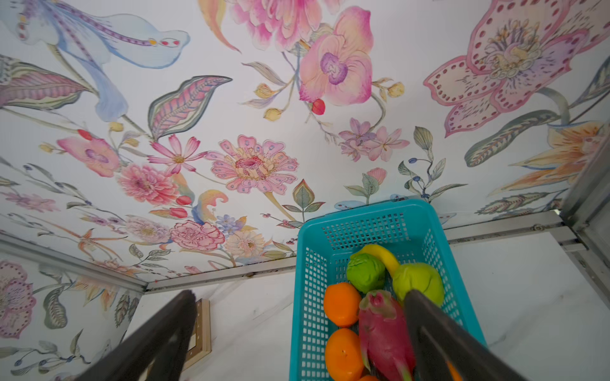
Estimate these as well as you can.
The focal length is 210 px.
If this photo were flipped upside down, would the yellow-green fruit at [418, 277] appear above the pink-red dragon fruit at [386, 348]? -> No
Which way should the camera turn, right or left, for the yellow-green fruit at [418, 277] to leave the frame before whatever is at the centre of the current view does? -> Left
Were the yellow-green fruit at [418, 277] dragged directly away from the gripper, would it drift right or left in this view? -> Right
In an upside-down mirrored copy of this picture, flipped only top to bottom, which half holds the part of the teal basket at [401, 225]: left or right? -> Right
